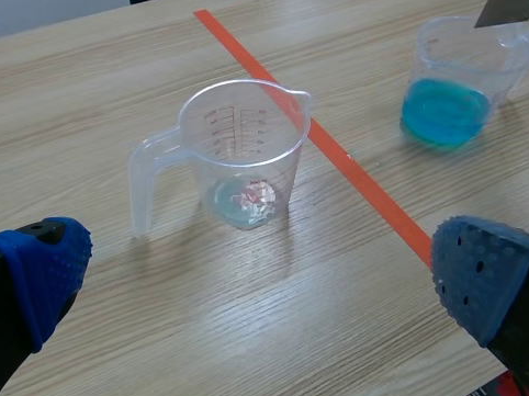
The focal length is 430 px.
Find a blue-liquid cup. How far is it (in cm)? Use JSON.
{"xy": [437, 116], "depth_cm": 38.5}
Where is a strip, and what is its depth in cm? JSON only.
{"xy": [363, 182], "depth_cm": 38.1}
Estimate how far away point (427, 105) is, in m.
0.386
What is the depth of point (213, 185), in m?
0.310
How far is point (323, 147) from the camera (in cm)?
41.2
